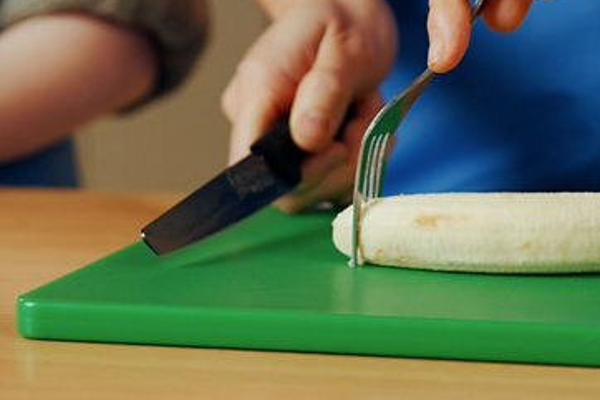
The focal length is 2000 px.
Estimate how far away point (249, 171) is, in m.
0.911
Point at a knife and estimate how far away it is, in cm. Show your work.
Position in the image: (231, 193)
Opposite edges: (150, 248), (297, 146)
Size in pixels = sqrt((297 - 150)**2 + (248 - 146)**2) = 179 px
Actual size ~ 8.0 cm
Depth = focal length * actual size / size in pixels = 2000 * 8.0 / 179 = 89.4 cm
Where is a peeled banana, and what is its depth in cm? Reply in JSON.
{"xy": [532, 229], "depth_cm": 79.3}
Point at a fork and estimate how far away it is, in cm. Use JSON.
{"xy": [382, 140], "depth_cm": 87.6}
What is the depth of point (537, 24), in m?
1.073
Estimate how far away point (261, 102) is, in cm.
97.0
